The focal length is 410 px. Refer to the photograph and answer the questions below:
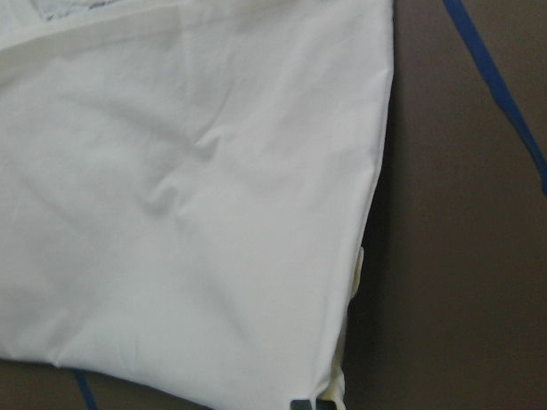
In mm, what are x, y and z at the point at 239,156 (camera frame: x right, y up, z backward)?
(-25, 35, -299)

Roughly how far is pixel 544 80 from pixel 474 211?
91 millimetres

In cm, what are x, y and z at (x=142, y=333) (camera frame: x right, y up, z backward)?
(-10.0, -9.9, -31.6)

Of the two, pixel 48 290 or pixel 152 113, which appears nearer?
pixel 152 113

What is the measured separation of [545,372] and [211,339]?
8.56 inches

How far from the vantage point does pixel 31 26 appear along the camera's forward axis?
13.88 inches

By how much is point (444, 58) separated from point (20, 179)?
0.351 metres

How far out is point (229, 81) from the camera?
12.03 inches

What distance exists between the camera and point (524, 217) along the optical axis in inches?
10.21

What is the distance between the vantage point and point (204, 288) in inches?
11.59

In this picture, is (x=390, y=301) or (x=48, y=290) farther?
(x=48, y=290)

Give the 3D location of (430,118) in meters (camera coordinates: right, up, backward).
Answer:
(0.104, 0.057, -0.272)

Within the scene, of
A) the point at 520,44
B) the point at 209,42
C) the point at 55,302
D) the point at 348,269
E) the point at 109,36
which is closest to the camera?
the point at 348,269

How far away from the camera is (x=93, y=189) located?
1.102ft

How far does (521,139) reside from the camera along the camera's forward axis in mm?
258

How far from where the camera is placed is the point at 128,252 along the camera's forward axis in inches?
13.10

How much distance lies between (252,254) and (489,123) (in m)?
0.176

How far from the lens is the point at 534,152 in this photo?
0.256 m

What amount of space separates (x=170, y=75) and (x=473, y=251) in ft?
0.827

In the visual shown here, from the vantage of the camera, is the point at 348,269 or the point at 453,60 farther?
the point at 453,60

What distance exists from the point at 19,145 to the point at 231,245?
0.718 ft

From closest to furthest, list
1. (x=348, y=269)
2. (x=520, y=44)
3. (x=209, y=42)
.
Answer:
(x=348, y=269) → (x=520, y=44) → (x=209, y=42)

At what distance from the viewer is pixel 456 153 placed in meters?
0.268
